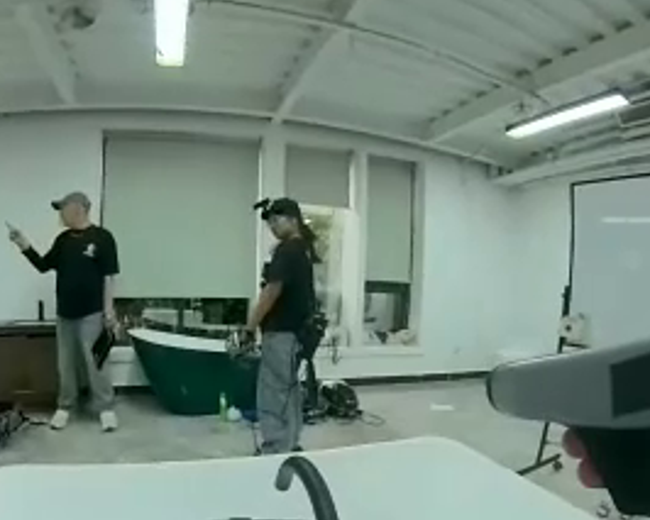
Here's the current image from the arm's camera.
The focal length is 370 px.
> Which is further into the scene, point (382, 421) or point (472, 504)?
point (382, 421)
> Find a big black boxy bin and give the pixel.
can't see any big black boxy bin
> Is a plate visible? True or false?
false
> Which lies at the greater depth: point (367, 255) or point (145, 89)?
point (367, 255)
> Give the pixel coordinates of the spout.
(309, 479)
